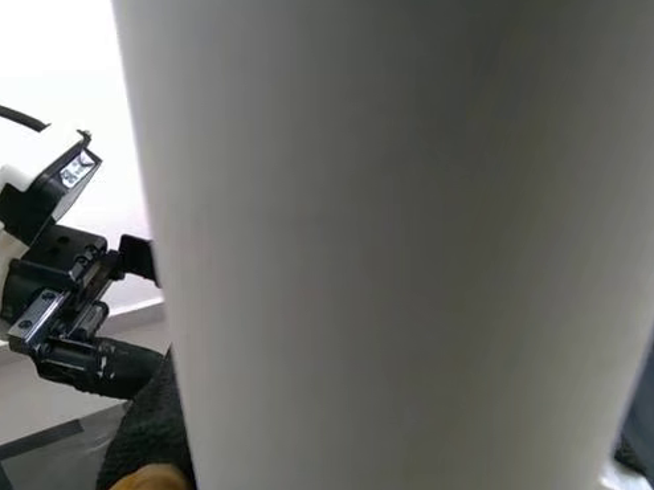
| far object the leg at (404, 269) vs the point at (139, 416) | point at (139, 416) |
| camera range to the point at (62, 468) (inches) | 11.9 |
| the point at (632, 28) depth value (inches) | 1.8 |
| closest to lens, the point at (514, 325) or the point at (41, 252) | point at (514, 325) |
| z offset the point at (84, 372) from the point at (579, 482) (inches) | 8.7 |
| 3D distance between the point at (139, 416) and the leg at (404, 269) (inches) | 1.9 |
